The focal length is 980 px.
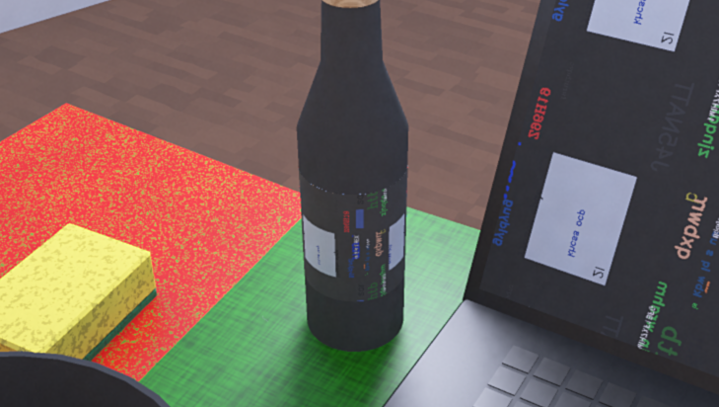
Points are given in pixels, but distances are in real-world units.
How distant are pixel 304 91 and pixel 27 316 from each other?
80.17 inches

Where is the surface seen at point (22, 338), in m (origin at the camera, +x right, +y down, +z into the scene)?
(-0.186, 0.074, 0.542)

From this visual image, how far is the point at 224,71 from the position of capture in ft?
8.691

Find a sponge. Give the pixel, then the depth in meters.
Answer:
[61,298], 0.567 meters

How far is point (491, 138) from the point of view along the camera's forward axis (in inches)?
93.29

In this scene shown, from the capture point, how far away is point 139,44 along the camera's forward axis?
277.8 centimetres

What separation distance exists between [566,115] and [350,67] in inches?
5.66

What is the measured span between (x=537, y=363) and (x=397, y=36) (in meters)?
2.323

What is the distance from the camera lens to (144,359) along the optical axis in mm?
579

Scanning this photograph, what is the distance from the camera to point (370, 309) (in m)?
0.563

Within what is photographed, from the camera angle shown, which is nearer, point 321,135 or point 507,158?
point 321,135

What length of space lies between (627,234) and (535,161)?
67 mm

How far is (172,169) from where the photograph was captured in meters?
0.737

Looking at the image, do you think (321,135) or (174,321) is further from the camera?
(174,321)

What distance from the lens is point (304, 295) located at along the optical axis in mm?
622

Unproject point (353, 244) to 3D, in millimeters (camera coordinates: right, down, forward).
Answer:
(-3, 22, 533)

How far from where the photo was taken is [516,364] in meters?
0.555

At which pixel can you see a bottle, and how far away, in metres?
(353,171), 0.504 metres
